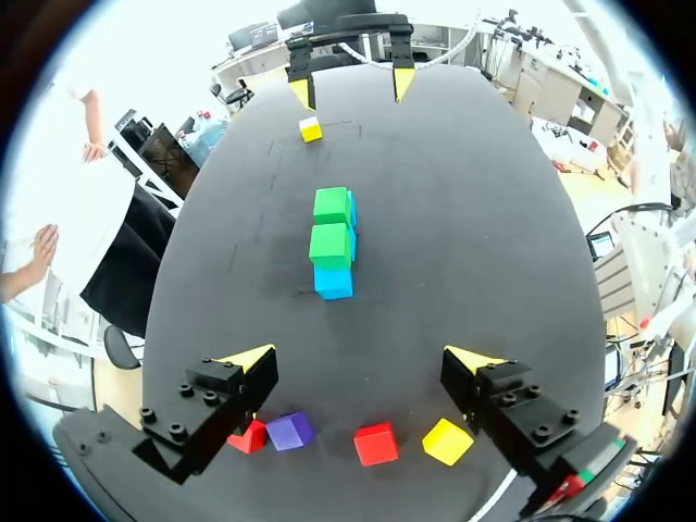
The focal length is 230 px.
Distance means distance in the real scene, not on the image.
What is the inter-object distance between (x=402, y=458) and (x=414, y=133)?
1.401 feet

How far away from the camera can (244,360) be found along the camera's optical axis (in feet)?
0.261

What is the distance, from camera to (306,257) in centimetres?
25.2

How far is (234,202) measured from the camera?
12.17 inches

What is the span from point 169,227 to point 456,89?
822mm

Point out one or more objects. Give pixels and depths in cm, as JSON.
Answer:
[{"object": "purple cube", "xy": [289, 432], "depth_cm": 15.4}]

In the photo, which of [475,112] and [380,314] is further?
[475,112]

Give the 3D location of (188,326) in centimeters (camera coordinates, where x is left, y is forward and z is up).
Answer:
(22.8, 23.8, -8.2)

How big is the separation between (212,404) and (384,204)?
0.255 m

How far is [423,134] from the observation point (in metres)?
0.312

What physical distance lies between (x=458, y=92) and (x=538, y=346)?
1.680ft

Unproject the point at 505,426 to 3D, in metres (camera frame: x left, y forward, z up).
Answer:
(-0.043, 0.044, -0.047)

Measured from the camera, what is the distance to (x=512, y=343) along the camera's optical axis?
0.182m

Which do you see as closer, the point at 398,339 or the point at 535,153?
the point at 398,339

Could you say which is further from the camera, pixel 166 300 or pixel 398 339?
pixel 166 300

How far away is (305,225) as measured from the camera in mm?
269

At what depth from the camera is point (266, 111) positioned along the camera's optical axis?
43.2 centimetres

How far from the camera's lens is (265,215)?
0.939ft
